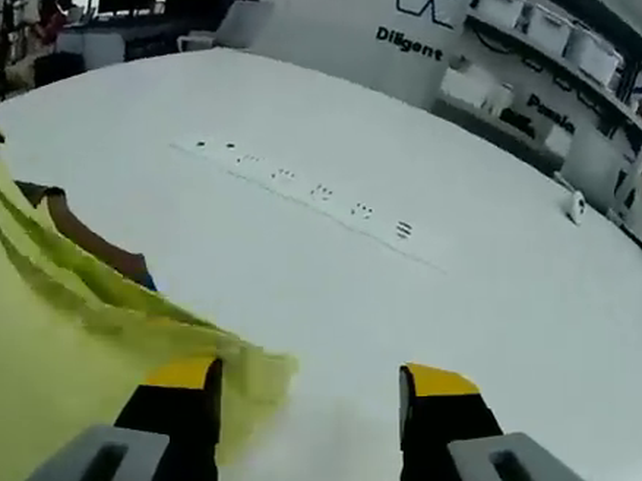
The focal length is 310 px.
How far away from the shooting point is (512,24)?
117.9cm

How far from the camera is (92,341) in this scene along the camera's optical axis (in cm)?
12.4

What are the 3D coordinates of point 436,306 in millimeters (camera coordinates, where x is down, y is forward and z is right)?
(50, 217, 87)

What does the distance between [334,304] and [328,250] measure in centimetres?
5.1

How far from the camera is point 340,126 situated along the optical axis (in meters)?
0.452

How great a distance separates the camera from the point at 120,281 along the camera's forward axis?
0.147 metres

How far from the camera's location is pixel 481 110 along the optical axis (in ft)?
4.824

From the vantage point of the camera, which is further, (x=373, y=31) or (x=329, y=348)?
(x=373, y=31)

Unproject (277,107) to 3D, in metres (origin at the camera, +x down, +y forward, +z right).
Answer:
(-0.211, 0.453, -0.068)

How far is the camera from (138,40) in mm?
1423

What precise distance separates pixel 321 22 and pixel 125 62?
1486 millimetres

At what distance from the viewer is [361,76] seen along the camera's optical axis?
2.179m

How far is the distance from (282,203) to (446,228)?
17.0cm

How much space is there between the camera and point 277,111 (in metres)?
0.437

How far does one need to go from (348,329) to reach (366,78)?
7.945 feet

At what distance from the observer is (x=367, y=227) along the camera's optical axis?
26.9cm

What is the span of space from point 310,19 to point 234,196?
7.789 feet

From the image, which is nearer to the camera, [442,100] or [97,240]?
[97,240]

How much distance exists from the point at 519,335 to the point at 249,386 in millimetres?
216

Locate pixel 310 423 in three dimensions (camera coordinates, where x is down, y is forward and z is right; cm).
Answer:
(9.2, 13.5, -0.4)

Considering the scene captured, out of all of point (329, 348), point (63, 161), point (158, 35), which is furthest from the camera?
point (158, 35)

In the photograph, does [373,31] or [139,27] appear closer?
[139,27]

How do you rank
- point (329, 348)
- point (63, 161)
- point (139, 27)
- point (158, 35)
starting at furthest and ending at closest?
point (158, 35) → point (139, 27) → point (63, 161) → point (329, 348)
